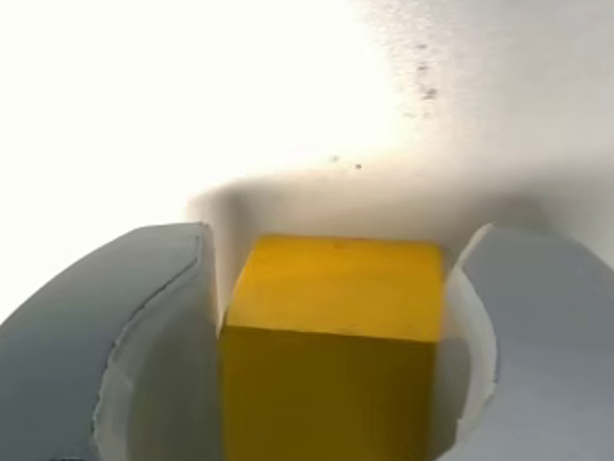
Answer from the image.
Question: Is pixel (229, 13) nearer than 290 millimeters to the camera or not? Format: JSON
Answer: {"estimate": true}

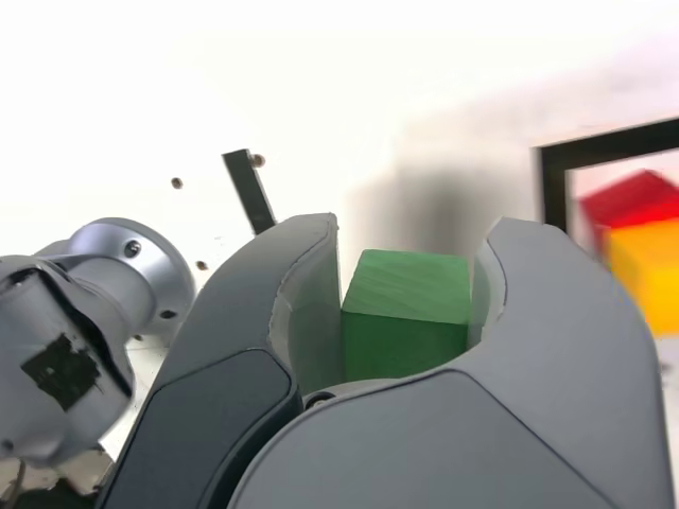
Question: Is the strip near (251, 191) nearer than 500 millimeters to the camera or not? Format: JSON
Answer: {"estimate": true}

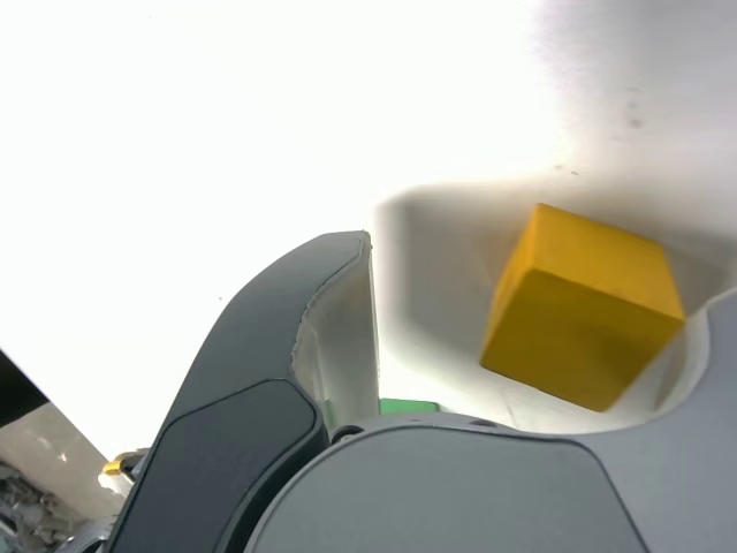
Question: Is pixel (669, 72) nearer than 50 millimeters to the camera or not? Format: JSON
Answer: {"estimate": false}

